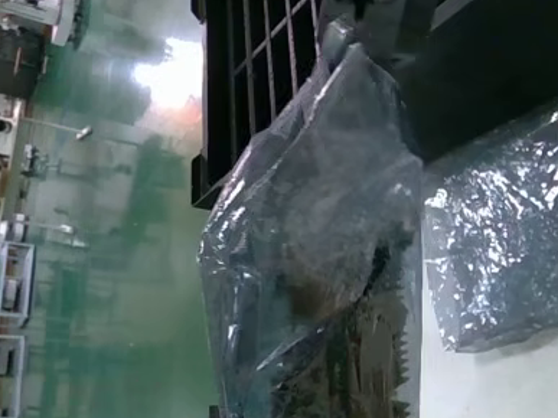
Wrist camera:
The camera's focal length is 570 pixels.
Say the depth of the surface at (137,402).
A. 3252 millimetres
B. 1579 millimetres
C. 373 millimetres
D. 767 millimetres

A

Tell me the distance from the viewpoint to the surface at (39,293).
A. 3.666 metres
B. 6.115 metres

B

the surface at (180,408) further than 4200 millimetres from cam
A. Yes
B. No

B

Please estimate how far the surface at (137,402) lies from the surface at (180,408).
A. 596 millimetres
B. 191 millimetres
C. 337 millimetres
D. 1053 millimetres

A

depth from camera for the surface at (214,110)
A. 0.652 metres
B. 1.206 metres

A

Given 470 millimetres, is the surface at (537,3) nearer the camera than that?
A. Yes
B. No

A

